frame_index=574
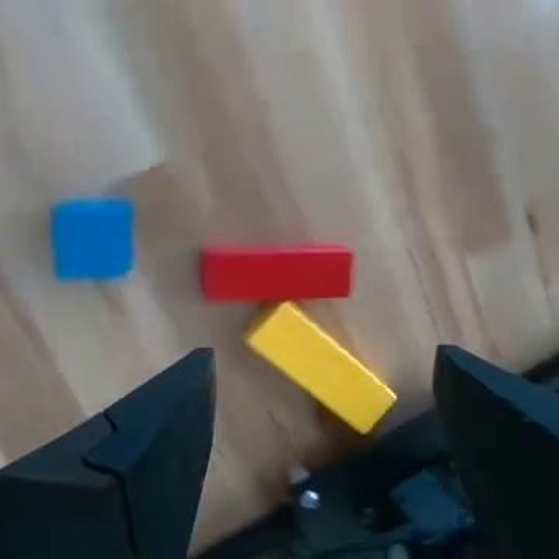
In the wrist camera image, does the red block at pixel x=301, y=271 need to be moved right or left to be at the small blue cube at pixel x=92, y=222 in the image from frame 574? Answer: left
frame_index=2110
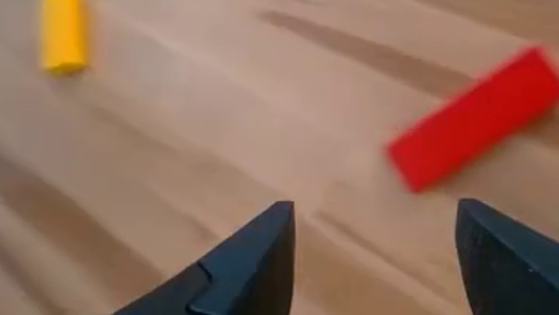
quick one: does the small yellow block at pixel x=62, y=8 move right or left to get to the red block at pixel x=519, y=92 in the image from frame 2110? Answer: right
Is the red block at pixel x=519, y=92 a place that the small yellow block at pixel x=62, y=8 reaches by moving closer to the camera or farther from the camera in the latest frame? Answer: closer
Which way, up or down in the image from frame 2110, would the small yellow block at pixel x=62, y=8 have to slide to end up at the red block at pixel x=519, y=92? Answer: down
